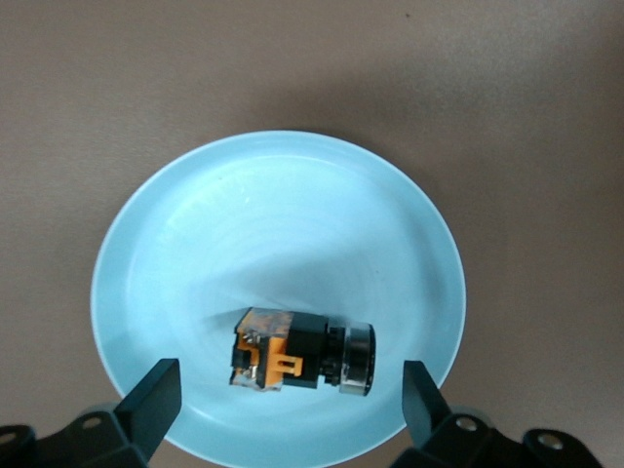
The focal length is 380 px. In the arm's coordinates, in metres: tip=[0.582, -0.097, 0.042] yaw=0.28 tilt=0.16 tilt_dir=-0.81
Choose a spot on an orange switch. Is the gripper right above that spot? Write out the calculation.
Orange switch: pixel (302, 351)
Where the gripper would land: (291, 371)
Error right in the image ≈ 0.006 m
Error up in the image ≈ 0.010 m
Image right, in the arm's axes = (cos(yaw), sin(yaw)) = (cos(0.28), sin(0.28)) = (0.961, 0.276)
Image up, in the arm's axes = (-sin(yaw), cos(yaw)) = (-0.276, 0.961)
Move = error right × image right + error up × image up = 0.006 × (0.961, 0.276) + 0.010 × (-0.276, 0.961) = (0.003, 0.011) m
New position = tip + move = (0.582, -0.097) + (0.003, 0.011) = (0.585, -0.086) m
Length of the move = √(0.003² + 0.011²) = 0.011 m
Lined up (within 0.02 m)? 0.011 < 0.02, so yes
